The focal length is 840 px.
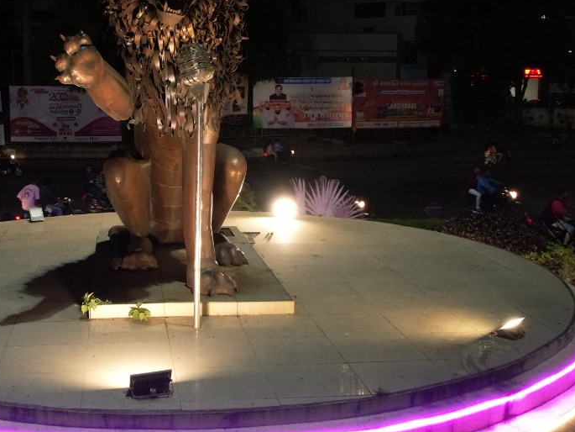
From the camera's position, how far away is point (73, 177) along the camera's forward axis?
1034 inches

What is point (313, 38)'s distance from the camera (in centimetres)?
4958

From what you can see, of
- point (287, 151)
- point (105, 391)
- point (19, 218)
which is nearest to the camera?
point (105, 391)

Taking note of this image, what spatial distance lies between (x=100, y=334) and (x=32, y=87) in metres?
26.1

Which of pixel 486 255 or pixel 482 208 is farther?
pixel 482 208

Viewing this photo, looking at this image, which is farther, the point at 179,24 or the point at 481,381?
the point at 179,24

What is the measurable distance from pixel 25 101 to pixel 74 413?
1090 inches

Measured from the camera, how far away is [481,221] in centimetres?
1394

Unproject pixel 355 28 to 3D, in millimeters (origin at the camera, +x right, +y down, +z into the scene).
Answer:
(4501, -12589, 56935)

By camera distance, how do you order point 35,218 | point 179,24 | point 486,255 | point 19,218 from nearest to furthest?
point 179,24, point 486,255, point 35,218, point 19,218

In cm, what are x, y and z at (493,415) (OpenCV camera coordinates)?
(129, 126, 541)

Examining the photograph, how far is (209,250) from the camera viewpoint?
24.7 feet

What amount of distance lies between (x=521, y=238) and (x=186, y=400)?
31.1 ft

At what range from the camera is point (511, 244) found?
13374mm

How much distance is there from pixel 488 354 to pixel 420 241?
4.66 meters

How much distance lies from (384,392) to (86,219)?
24.9 feet

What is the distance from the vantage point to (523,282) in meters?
8.43

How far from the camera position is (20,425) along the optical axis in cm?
468

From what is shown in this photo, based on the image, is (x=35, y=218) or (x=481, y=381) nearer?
(x=481, y=381)

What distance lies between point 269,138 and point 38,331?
2929 centimetres

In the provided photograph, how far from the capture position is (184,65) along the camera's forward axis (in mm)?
6414

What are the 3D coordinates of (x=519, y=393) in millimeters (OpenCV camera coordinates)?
(1488, 1149, 5565)

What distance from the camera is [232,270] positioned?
780cm
